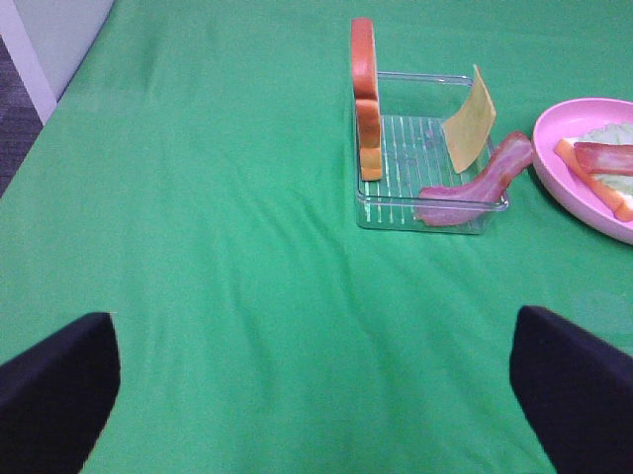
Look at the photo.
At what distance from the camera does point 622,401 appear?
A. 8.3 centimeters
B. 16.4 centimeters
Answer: A.
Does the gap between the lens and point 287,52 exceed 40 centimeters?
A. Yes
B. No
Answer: A.
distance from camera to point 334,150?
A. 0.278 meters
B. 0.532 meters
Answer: B.
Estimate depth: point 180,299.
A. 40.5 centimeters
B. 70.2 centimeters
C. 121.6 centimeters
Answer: A.
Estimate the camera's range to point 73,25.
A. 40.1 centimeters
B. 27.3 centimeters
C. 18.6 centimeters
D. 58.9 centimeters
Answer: D.
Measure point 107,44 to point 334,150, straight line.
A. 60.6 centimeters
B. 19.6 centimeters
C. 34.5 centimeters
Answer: C.
